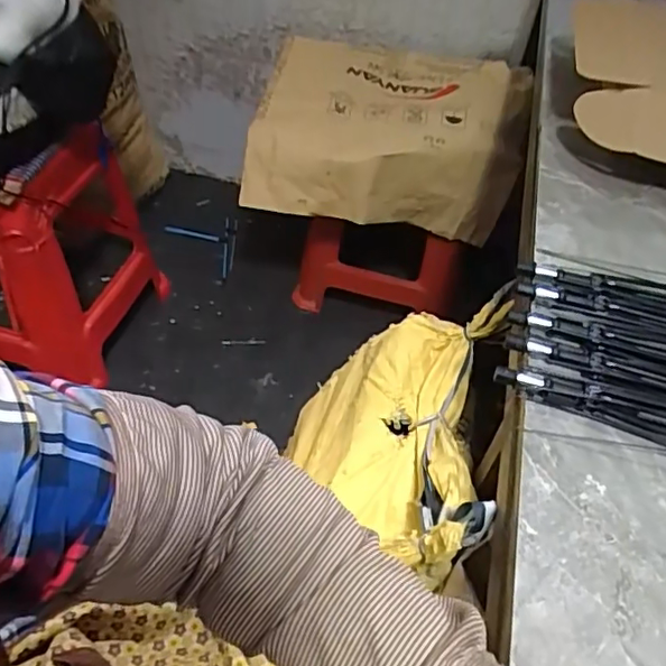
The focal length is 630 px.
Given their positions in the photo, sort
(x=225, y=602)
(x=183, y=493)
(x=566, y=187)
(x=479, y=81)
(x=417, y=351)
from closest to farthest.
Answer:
(x=183, y=493), (x=225, y=602), (x=566, y=187), (x=417, y=351), (x=479, y=81)

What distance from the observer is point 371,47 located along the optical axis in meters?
1.36

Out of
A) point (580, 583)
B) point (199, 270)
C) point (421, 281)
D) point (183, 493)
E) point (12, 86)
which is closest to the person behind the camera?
point (183, 493)

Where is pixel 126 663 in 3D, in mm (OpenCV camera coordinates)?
(-161, 257, 496)

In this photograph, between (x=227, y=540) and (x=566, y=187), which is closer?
(x=227, y=540)

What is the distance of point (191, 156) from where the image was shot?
1.71 m

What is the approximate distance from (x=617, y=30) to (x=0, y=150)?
2.801 ft

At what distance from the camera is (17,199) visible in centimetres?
95.9

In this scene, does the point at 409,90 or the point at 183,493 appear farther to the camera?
the point at 409,90

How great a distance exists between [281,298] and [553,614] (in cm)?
119.1

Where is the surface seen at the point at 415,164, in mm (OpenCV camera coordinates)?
(157, -320, 1178)

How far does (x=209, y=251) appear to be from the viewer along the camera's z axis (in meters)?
1.63

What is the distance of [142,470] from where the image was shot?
0.26 metres

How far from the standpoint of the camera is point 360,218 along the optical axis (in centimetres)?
122.8

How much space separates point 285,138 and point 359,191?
16.9 centimetres

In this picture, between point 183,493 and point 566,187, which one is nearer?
point 183,493

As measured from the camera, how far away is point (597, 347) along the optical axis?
1.658 ft

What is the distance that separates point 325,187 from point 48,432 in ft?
3.22

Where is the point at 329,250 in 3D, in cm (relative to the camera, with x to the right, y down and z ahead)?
(-0.8, -18.4, 139.2)

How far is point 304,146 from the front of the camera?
116.2cm

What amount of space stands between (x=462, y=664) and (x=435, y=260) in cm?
115.7

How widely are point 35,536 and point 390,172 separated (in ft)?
3.43

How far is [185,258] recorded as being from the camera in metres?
1.59
